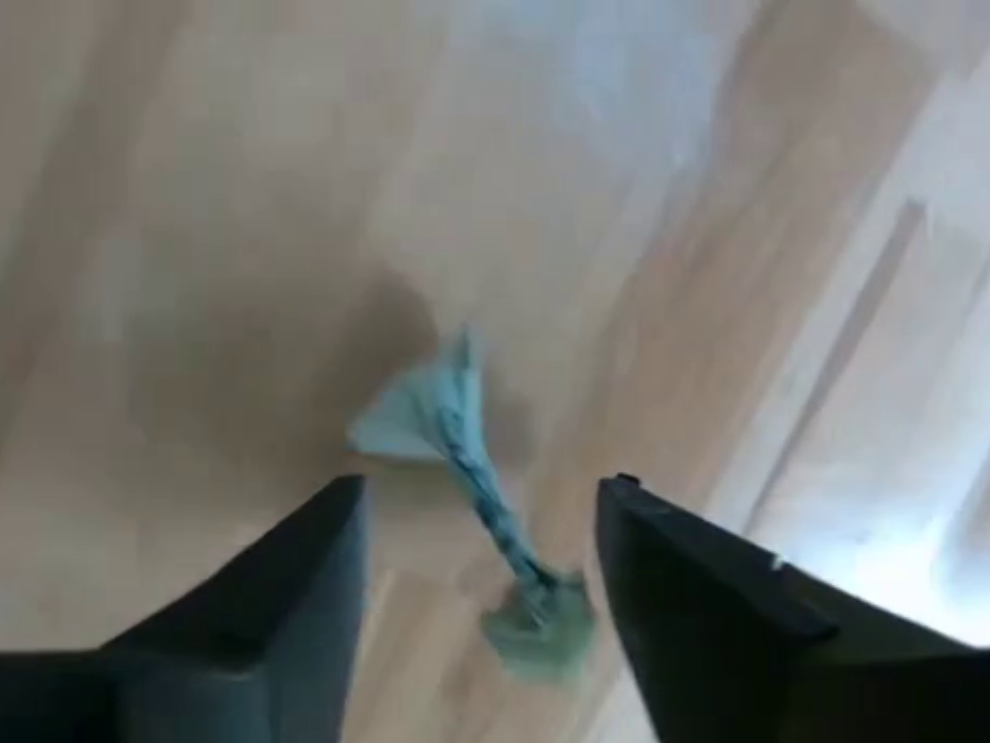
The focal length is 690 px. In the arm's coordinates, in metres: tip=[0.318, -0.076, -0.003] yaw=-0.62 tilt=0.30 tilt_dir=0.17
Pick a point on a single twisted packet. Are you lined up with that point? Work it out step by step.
Single twisted packet: pixel (465, 480)
Spot straight below the gripper: (474, 490)
Gap right in the image ≈ -0.001 m
Gap up in the image ≈ 0.002 m
Image right, in the arm's axes = (cos(yaw), sin(yaw)) = (cos(-0.62), sin(-0.62)) = (0.814, -0.581)
Image up, in the arm's axes = (-sin(yaw), cos(yaw)) = (0.581, 0.814)
Move = gap right · image right + gap up · image up = -0.001 · (0.814, -0.581) + 0.002 · (0.581, 0.814) = (0.000, 0.002) m
New position = tip + move = (0.318, -0.076) + (0.000, 0.002) = (0.318, -0.074) m
Length of the move = √(0.000² + 0.002²) = 0.002 m
Lined up (within 0.02 m)? 0.002 < 0.02, so yes
